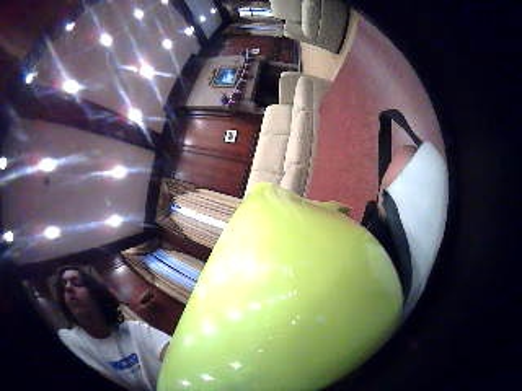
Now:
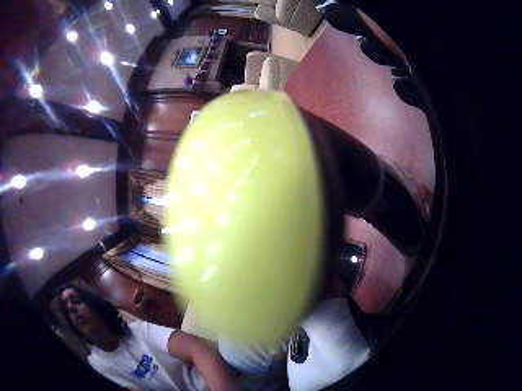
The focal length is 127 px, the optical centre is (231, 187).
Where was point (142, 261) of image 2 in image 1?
[160, 266]
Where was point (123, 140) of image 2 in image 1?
[160, 150]
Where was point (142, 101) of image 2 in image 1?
[181, 116]
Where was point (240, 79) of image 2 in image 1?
[275, 100]
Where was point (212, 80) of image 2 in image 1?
[248, 100]
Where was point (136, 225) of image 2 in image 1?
[161, 231]
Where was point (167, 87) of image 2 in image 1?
[205, 105]
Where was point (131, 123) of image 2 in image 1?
[169, 135]
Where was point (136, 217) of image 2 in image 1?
[162, 223]
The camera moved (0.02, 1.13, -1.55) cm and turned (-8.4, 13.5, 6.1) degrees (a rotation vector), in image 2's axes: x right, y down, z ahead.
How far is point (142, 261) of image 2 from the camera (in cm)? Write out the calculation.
In image 1: (160, 266)
Lens distortion: too large to triangulate
Depth by eye ≈ 286.9 cm
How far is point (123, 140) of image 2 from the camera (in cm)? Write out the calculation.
In image 1: (160, 150)
Lens distortion: too large to triangulate
Depth by eye ≈ 308.5 cm
